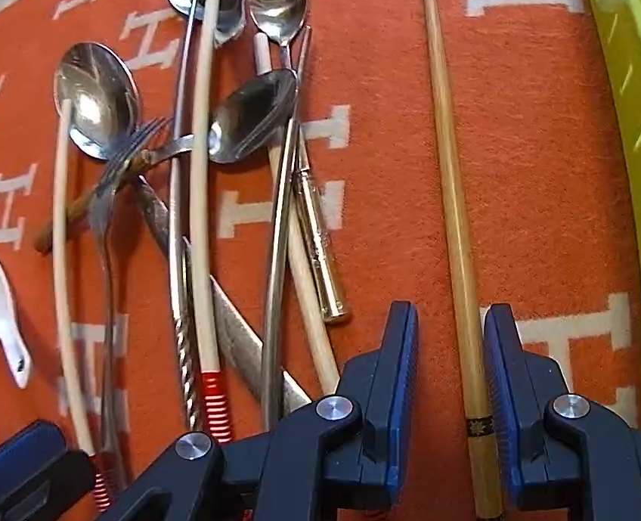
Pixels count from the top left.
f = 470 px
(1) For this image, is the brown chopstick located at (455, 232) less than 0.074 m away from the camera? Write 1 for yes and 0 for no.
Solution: 0
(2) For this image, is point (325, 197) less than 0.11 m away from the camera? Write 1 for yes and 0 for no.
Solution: 0
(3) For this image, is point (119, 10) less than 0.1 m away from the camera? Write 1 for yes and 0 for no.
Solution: 0
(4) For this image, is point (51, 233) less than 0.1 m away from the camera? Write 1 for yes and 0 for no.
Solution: 0
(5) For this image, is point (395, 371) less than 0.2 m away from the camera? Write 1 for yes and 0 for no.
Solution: 1
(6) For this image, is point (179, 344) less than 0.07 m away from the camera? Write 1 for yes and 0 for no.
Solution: 0
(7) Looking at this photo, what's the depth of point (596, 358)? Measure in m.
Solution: 0.115 m
